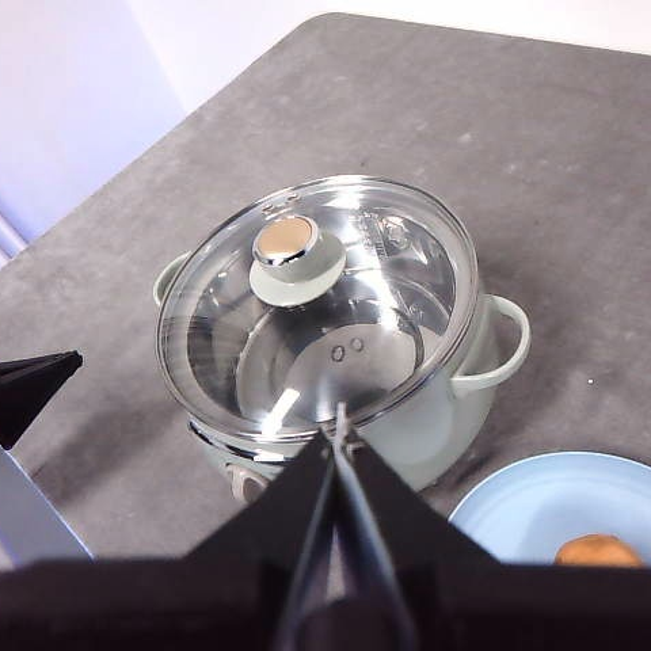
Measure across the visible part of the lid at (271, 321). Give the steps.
True size ≈ 24.0 cm
Opposite edges: (159, 355), (475, 260)
Size in pixels = √((475 − 159)² + (355 − 260)²) = 330 px
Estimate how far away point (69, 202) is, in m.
1.497
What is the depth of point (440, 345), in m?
0.392
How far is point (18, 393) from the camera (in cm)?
48.6
